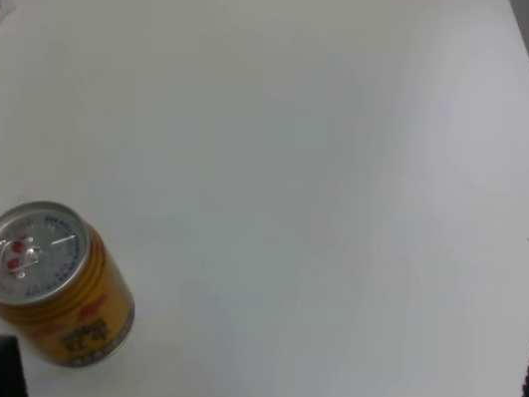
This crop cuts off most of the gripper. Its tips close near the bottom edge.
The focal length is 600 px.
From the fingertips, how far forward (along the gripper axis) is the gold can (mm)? Only counting the approach direction, the gold can is forward of the fingertip plane by 162 mm.
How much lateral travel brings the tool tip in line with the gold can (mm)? To line the gripper up with the gold can, it needs to move 107 mm to the left.
